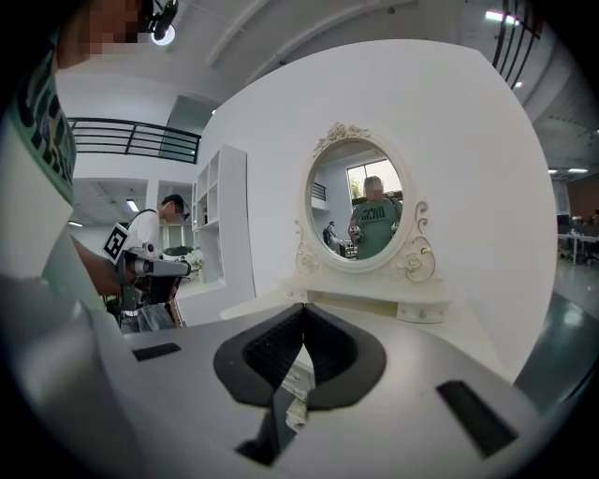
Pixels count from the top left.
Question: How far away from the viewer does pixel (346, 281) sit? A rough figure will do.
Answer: ~630 mm.

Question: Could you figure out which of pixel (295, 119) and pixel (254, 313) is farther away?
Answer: Pixel (295, 119).

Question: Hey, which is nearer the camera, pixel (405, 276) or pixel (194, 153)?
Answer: Pixel (405, 276).

